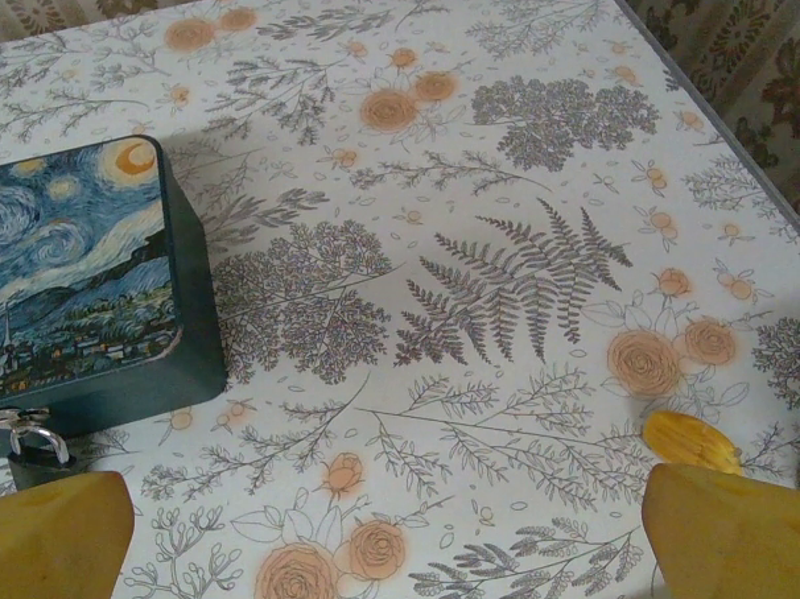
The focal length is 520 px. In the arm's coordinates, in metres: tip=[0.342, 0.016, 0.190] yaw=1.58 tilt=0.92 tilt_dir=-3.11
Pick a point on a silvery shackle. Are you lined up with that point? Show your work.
Silvery shackle: pixel (34, 447)
Spot straight below the gripper: (400, 542)
Error right in the picture ~ -0.175 m
Error up in the picture ~ 0.043 m
Picture right, in the arm's axes = (cos(yaw), sin(yaw)) = (cos(1.58), sin(1.58)) = (-0.009, 1.000)
Picture up, in the arm's axes = (-sin(yaw), cos(yaw)) = (-1.000, -0.009)
Move = error right * picture right + error up * picture up = -0.175 * (-0.009, 1.000) + 0.043 * (-1.000, -0.009) = (-0.041, -0.175) m
Goal = tip + move = (0.342, 0.016) + (-0.041, -0.175) = (0.301, -0.159) m
Distance to move = sqrt((-0.041)**2 + (-0.175)**2) = 0.180 m
Lined up (within 0.02 m)? 0.180 >= 0.02, so no
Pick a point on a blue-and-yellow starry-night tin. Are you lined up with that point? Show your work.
Blue-and-yellow starry-night tin: pixel (67, 267)
Spot straight below the gripper: (400, 542)
Error right in the picture ~ -0.147 m
Error up in the picture ~ 0.112 m
Picture right, in the arm's axes = (cos(yaw), sin(yaw)) = (cos(1.58), sin(1.58)) = (-0.009, 1.000)
Picture up, in the arm's axes = (-sin(yaw), cos(yaw)) = (-1.000, -0.009)
Move = error right * picture right + error up * picture up = -0.147 * (-0.009, 1.000) + 0.112 * (-1.000, -0.009) = (-0.111, -0.148) m
Goal = tip + move = (0.342, 0.016) + (-0.111, -0.148) = (0.231, -0.132) m
Distance to move = sqrt((-0.111)**2 + (-0.148)**2) = 0.185 m
Lined up (within 0.02 m)? 0.185 >= 0.02, so no
